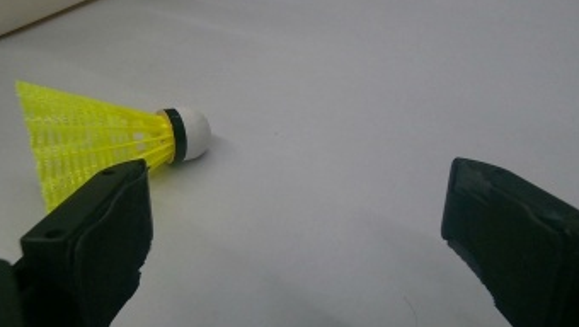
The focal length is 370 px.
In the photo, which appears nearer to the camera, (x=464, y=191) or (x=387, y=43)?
(x=464, y=191)

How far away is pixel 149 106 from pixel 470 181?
0.189m

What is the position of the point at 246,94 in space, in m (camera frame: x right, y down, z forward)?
(-0.027, -0.043, 0.228)

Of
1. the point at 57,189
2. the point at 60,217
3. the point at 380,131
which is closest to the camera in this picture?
the point at 60,217

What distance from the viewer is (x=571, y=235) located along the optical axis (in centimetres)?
6.5

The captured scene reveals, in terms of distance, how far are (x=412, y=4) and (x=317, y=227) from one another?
25.3cm

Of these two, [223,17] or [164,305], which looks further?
[223,17]

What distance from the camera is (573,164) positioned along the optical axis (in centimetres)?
18.4

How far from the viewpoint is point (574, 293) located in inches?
2.65

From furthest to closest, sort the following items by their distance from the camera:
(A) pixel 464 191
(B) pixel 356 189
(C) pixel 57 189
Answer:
1. (B) pixel 356 189
2. (C) pixel 57 189
3. (A) pixel 464 191

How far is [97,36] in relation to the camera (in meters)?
0.295

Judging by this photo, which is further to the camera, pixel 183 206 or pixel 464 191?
pixel 183 206

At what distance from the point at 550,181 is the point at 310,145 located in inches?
4.35

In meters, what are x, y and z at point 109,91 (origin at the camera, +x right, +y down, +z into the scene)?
(-0.118, -0.048, 0.235)

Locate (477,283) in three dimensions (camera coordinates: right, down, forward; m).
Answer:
(0.068, 0.044, 0.140)

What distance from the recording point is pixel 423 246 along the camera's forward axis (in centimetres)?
15.1

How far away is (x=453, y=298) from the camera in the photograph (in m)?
0.136

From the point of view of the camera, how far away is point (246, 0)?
0.339 metres

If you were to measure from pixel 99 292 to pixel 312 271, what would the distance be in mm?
91

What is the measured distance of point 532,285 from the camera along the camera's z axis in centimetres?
7.3

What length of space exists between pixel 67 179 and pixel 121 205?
6.4 centimetres

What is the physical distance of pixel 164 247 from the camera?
150 mm

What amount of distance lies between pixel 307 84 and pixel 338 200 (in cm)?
9.5
